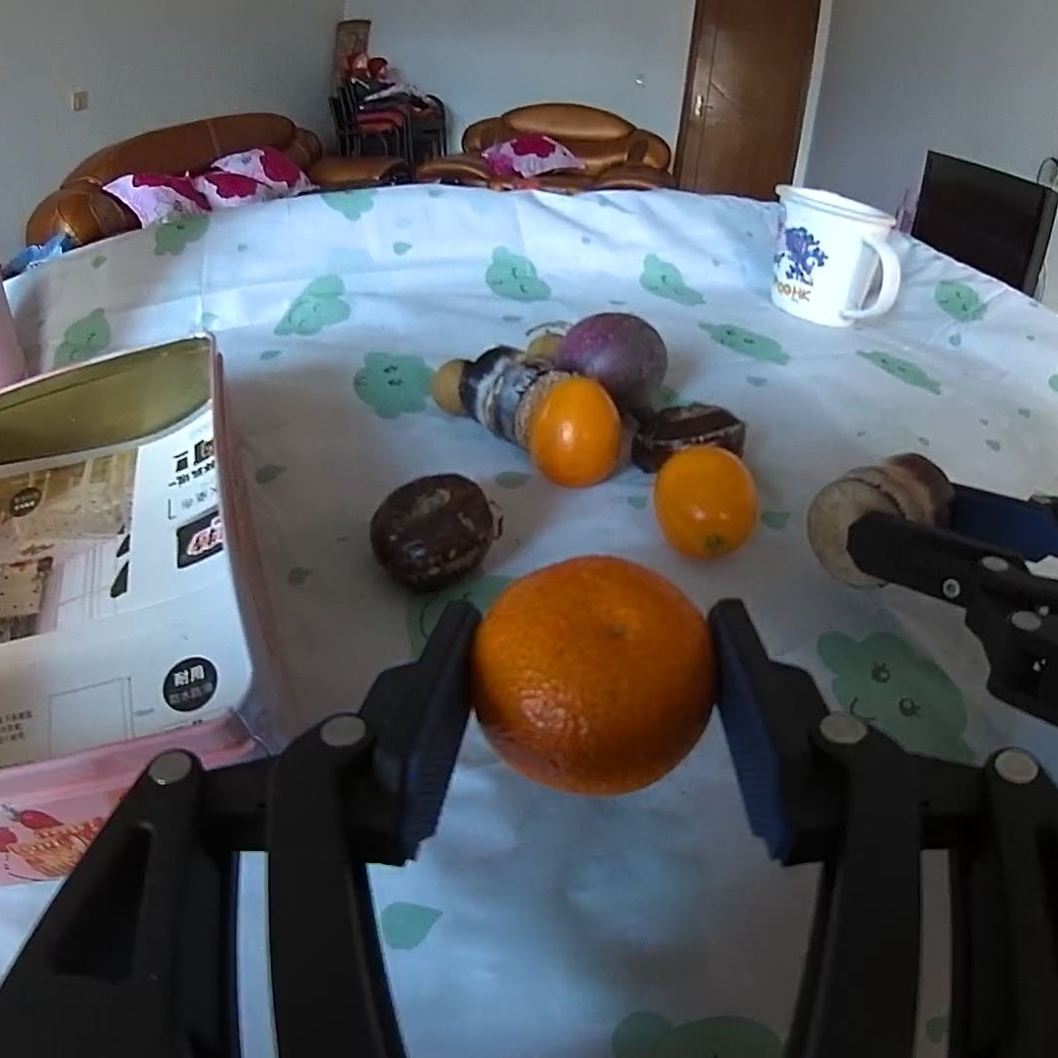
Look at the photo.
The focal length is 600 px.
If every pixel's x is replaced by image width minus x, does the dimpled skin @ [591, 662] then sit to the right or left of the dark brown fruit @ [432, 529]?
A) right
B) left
B
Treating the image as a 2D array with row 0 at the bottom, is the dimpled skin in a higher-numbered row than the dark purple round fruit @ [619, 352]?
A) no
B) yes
A
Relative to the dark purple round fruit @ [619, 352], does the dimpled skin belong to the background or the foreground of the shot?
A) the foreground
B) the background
A
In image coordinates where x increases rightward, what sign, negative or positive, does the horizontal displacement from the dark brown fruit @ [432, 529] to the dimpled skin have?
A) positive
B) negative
A
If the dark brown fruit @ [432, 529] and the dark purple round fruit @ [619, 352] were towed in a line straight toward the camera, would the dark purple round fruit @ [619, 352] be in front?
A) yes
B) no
B
